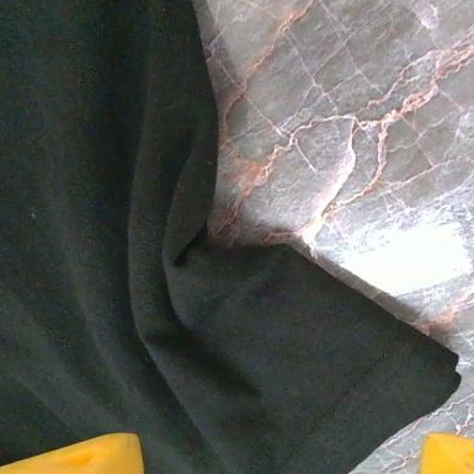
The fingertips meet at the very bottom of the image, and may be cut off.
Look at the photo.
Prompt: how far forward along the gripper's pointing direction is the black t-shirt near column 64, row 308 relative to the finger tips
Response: 84 mm from the fingertips.

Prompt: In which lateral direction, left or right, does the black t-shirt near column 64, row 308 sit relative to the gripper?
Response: It's left for the black t-shirt near column 64, row 308.

